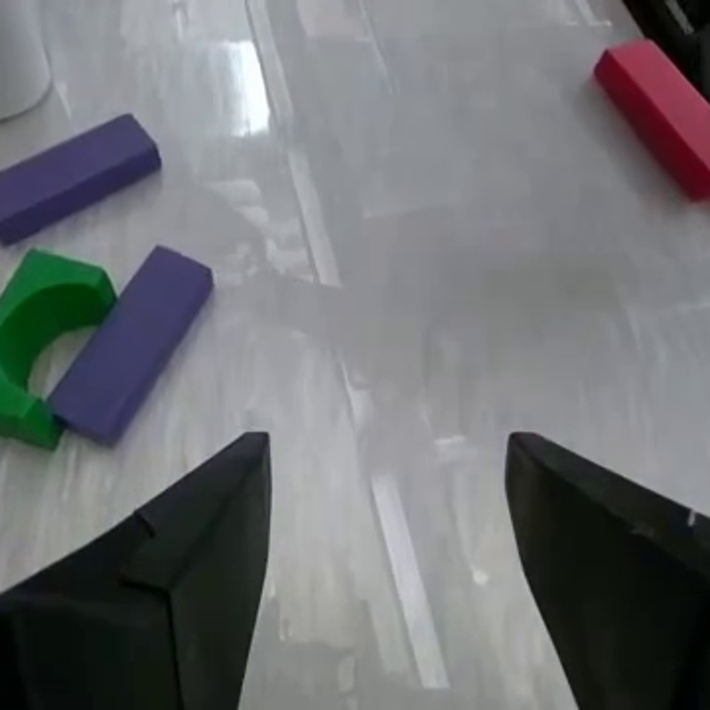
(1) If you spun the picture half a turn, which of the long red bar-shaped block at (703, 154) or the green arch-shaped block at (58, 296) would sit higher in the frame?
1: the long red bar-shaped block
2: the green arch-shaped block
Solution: 2: the green arch-shaped block
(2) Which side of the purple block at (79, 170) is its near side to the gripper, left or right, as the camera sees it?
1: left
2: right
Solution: 2: right
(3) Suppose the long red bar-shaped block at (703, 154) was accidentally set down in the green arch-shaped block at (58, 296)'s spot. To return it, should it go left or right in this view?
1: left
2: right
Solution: 2: right
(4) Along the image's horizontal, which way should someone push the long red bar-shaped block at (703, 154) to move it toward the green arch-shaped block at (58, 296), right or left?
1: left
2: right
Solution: 1: left
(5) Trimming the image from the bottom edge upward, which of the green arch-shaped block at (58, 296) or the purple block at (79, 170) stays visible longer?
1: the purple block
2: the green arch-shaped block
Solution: 1: the purple block
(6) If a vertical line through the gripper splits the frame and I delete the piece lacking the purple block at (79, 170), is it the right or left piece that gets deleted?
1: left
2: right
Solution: 2: right
